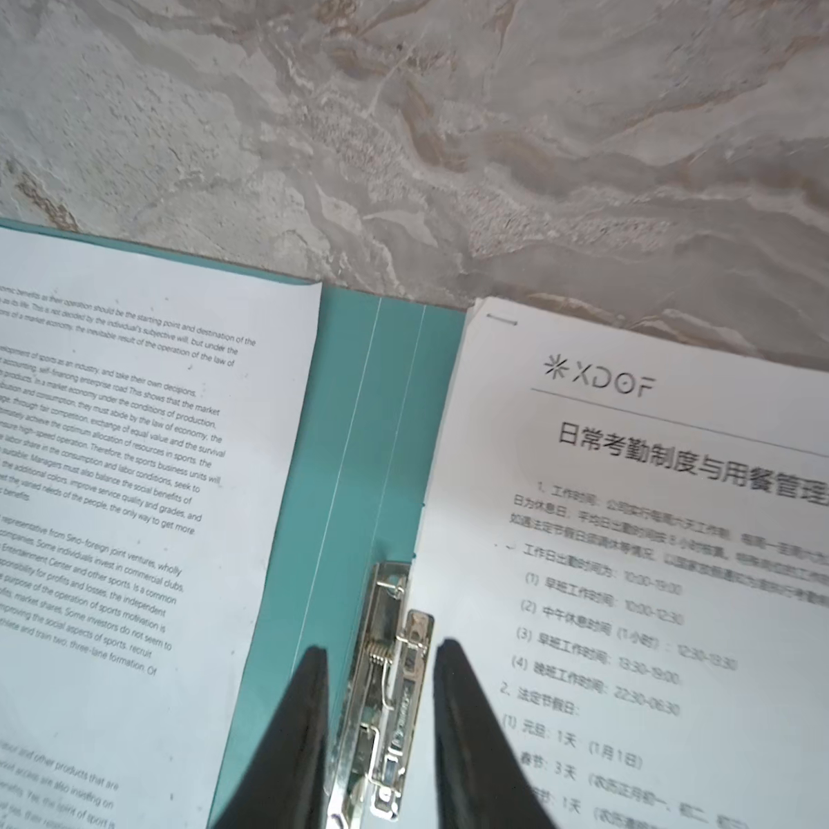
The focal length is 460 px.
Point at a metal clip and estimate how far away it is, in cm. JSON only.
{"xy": [387, 675], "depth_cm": 18.1}
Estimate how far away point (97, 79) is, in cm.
25.5
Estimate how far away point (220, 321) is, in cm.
22.0
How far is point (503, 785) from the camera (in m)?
0.06
